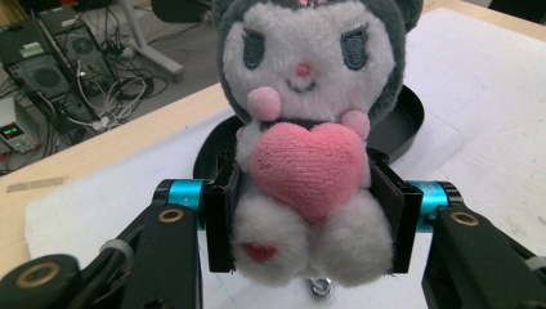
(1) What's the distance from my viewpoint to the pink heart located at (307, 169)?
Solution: 7.1 cm.
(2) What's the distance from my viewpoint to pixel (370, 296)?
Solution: 23.2 cm.
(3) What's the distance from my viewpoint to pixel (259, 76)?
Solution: 8.4 cm.
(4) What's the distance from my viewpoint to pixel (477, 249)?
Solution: 5.8 cm.
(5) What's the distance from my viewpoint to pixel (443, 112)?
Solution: 37.8 cm.
